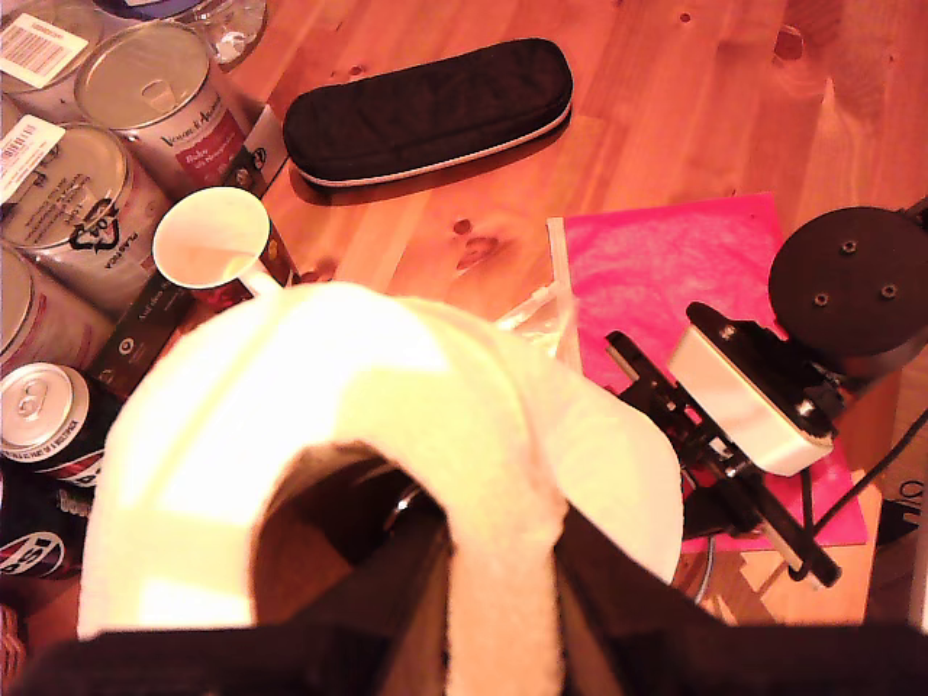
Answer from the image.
Q: For a 5 cm opening, is the black case seen at x=428, y=109 narrow enough?
A: No.
Q: Along whichever side is longest, how long is the black case seen at x=428, y=109?
A: The maximum extent of the black case seen at x=428, y=109 is roughly 23.6 cm.
Q: I want to know how far the mug seen at x=215, y=239 is from the black case seen at x=428, y=109.
A: In the real scene, the mug seen at x=215, y=239 and the black case seen at x=428, y=109 are separated by 19.5 cm, point to point.
